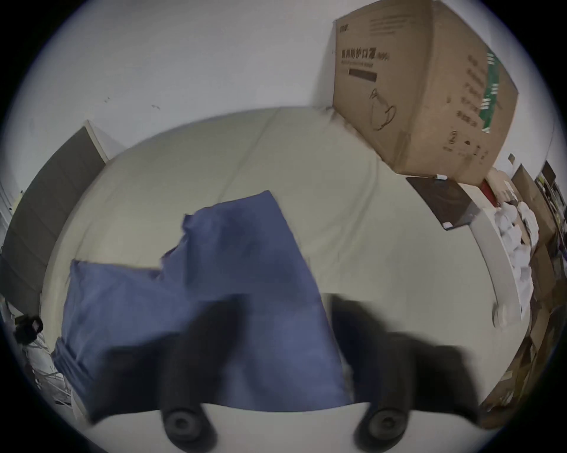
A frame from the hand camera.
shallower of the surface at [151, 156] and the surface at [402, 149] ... the surface at [402, 149]
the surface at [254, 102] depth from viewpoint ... 67.0 centimetres
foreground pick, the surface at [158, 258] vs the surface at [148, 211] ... the surface at [158, 258]
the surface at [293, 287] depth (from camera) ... 19.7 centimetres
